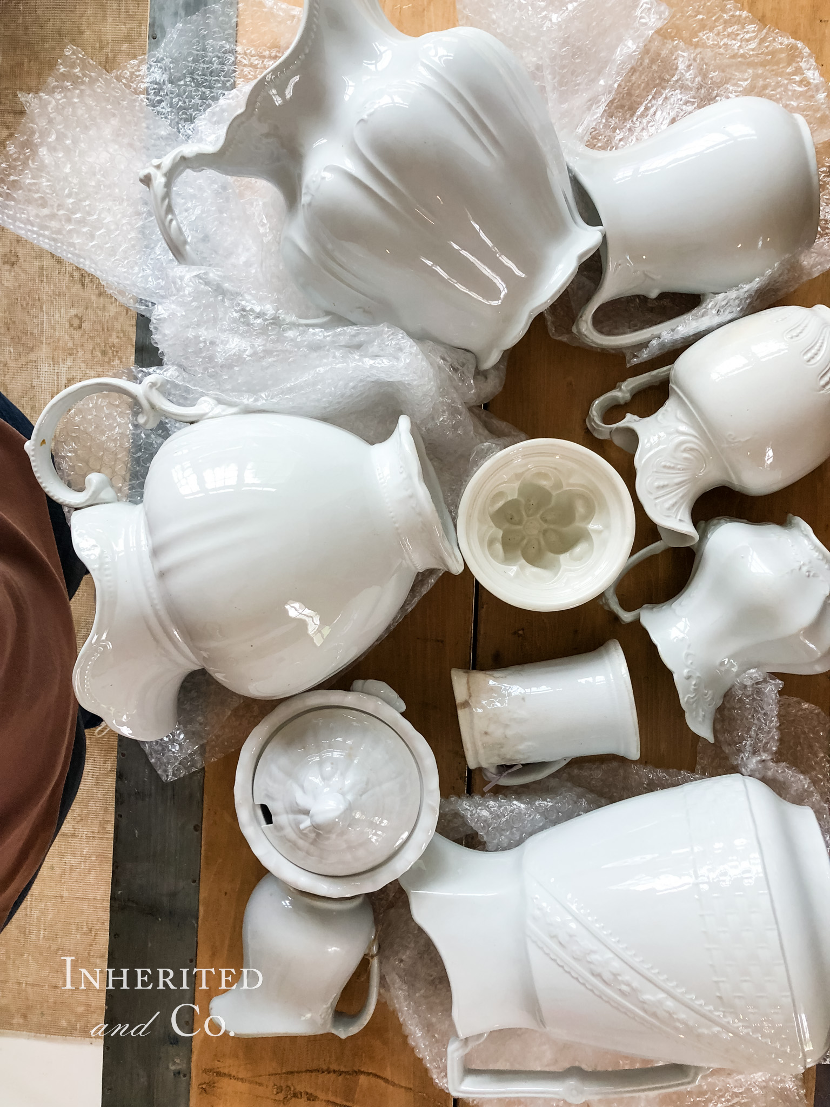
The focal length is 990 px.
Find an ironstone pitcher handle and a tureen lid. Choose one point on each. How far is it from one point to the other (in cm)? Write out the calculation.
Ironstone pitcher handle: at (145, 420), depth: about 61.0 cm
Tureen lid: at (336, 793), depth: about 61.2 cm
Difference in the image plane: about 25.8 cm
Depth difference = 61.2 - 61.0 = 0.2 cm
Distance = sqrt(difference in the image plane^2 + depth difference^2) = sqrt(25.8^2 + 0.2^2) = 25.8 cm
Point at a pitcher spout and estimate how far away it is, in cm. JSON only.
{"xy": [127, 629], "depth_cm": 59.1}
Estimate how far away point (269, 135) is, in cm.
59.1
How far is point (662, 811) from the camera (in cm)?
62.0
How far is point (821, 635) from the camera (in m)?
0.632
